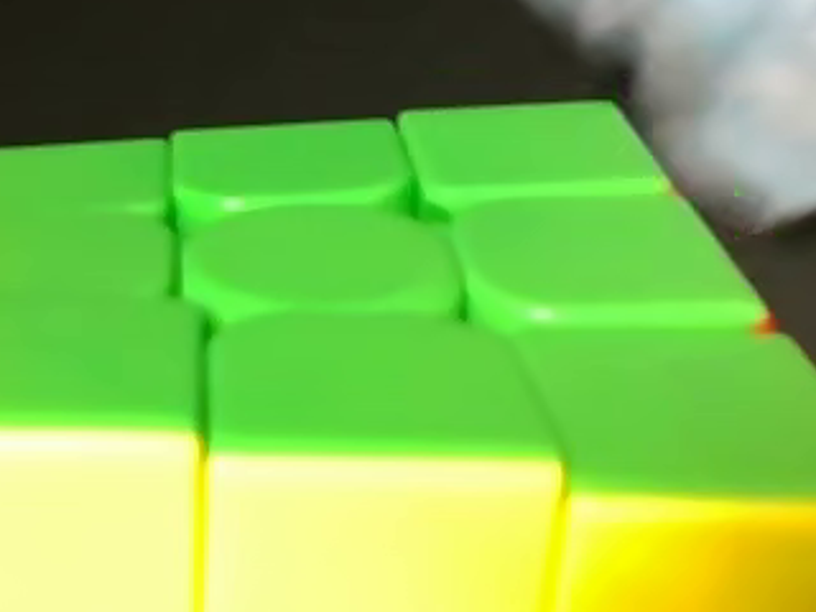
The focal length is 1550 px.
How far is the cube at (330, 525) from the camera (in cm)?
7.6
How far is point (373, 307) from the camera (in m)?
0.09
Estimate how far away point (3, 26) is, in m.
0.35
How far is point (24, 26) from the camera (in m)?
0.35
